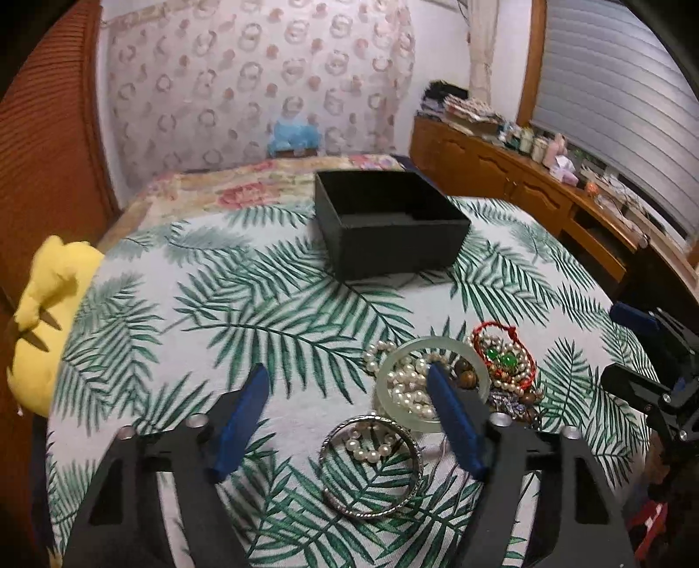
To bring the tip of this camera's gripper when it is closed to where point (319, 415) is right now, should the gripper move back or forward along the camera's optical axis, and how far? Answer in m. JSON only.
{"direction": "forward", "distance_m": 0.026}

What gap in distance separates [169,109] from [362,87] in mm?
1440

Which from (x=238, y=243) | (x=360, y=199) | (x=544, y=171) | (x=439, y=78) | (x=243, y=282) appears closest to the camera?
(x=243, y=282)

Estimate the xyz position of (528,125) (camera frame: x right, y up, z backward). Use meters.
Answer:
(1.284, 1.231, -1.303)

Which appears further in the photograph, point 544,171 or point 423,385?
point 544,171

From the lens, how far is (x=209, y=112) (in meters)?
1.38

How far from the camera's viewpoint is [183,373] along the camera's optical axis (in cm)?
16.3

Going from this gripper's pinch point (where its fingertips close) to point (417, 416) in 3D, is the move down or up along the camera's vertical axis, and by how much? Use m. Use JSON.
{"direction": "down", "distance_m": 0.032}

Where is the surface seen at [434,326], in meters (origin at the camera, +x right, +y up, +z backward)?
(0.071, -0.024, -0.214)

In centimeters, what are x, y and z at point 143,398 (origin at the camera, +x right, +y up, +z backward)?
(-14.9, -7.3, -14.3)

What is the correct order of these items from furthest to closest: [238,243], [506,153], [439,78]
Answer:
[439,78] → [506,153] → [238,243]

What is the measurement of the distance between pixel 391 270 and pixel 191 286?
19.2 centimetres

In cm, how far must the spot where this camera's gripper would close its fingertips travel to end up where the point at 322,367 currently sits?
5.6

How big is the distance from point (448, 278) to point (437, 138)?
1.93m

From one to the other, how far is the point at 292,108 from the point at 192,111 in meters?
0.74

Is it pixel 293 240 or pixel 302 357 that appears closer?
pixel 302 357

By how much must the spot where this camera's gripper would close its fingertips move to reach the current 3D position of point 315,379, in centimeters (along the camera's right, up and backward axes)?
(-2.3, -2.0, -4.5)

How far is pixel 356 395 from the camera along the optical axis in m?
0.17

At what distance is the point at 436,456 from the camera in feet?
0.46

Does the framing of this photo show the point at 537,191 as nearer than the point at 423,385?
No

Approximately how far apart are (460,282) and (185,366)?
259 mm

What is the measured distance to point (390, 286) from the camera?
0.796ft

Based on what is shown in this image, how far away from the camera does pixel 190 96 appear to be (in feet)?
4.04

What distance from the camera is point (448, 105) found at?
142.3cm

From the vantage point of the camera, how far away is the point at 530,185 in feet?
3.54

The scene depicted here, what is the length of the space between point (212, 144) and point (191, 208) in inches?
42.60

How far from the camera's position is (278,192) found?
101.6 cm
